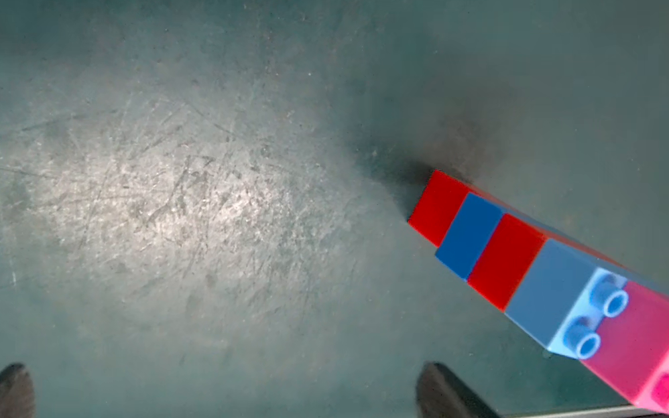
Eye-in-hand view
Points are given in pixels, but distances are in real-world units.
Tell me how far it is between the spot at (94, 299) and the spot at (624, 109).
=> 300 millimeters
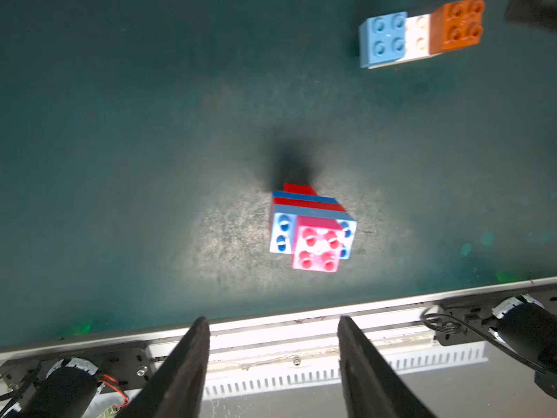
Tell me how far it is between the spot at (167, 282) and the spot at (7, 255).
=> 187 millimeters
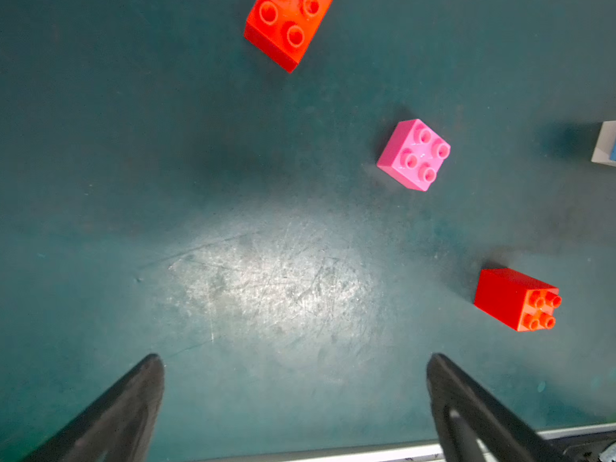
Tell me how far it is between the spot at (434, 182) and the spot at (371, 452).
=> 218 millimeters
